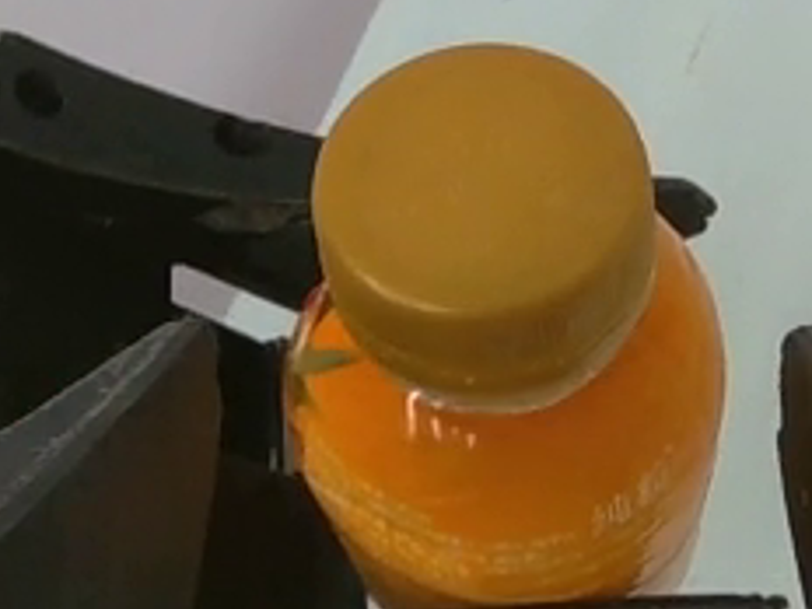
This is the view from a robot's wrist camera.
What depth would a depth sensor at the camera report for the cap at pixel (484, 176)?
15.4 cm

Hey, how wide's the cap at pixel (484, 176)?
3.8 cm

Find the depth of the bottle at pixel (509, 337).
14.9 cm

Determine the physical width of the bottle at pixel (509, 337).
5.8 cm

